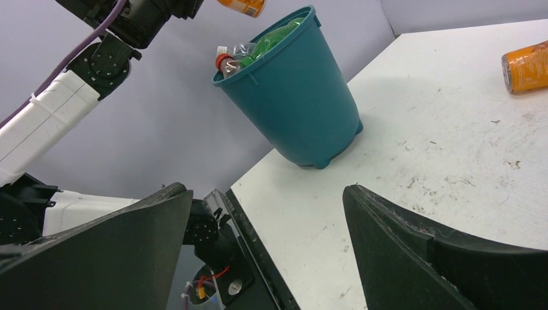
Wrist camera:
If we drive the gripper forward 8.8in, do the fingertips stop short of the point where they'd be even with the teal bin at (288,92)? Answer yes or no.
yes

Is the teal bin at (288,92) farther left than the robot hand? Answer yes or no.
no

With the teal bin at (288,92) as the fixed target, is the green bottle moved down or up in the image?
down

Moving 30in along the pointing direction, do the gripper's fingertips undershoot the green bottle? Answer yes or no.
no

